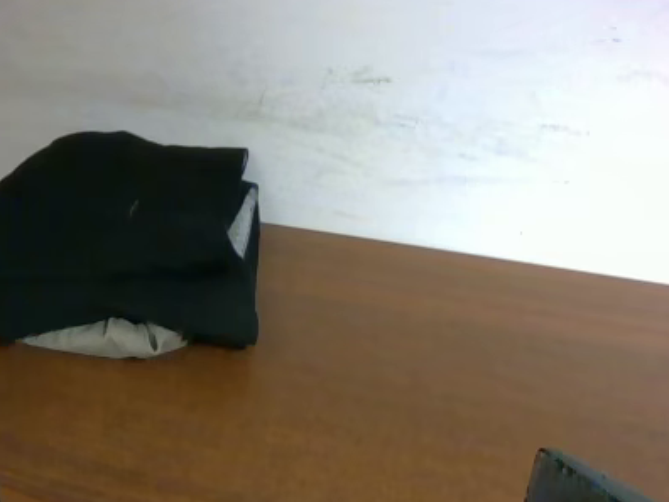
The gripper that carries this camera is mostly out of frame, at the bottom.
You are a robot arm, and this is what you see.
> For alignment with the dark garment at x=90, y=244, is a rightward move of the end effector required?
No.
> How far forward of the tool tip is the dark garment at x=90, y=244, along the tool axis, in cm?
35.3 cm from the fingertips.
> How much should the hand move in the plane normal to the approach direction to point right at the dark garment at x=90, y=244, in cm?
It's 14.7 cm left and 9.6 cm down.
